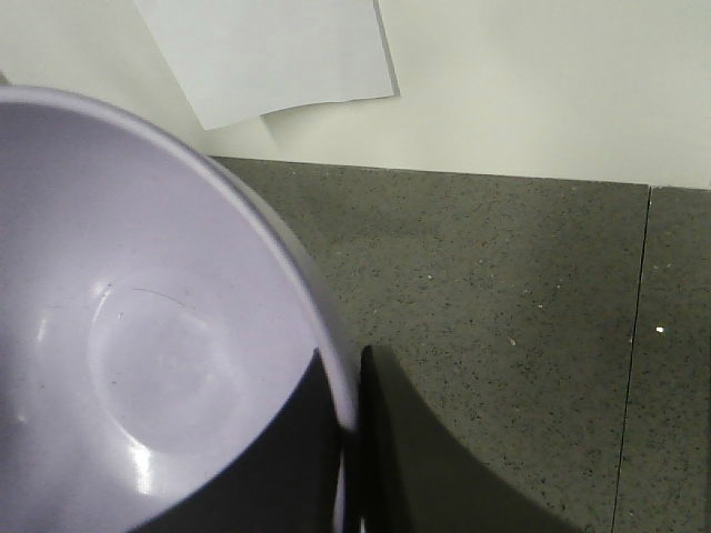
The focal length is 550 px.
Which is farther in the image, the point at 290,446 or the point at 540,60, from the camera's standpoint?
the point at 540,60

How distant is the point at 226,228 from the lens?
12.6 cm

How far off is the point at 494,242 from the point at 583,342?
0.129 m

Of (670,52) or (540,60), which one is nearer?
(670,52)

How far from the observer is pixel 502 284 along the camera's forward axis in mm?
507

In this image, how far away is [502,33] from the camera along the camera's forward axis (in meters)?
0.452

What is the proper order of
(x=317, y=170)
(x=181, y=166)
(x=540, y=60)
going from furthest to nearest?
(x=317, y=170) > (x=540, y=60) > (x=181, y=166)

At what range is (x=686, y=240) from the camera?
0.484 meters

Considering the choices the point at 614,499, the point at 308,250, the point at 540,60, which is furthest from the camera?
the point at 308,250

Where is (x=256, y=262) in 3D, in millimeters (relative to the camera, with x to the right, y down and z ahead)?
(-25, 1, 128)

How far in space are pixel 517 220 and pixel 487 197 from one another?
0.045 meters

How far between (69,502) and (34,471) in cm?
1.3

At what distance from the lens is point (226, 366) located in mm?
146

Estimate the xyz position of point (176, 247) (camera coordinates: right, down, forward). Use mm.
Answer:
(-46, -3, 137)

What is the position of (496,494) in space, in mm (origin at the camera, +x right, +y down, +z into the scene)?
(16, 28, 66)

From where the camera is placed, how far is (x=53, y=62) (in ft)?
2.337

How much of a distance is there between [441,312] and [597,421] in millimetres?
154

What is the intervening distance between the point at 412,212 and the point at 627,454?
301mm

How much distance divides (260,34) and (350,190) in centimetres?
20.0

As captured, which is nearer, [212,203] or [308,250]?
[212,203]

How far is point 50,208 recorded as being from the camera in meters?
0.135

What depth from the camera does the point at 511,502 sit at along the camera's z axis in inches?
2.54

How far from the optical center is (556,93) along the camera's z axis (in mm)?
481
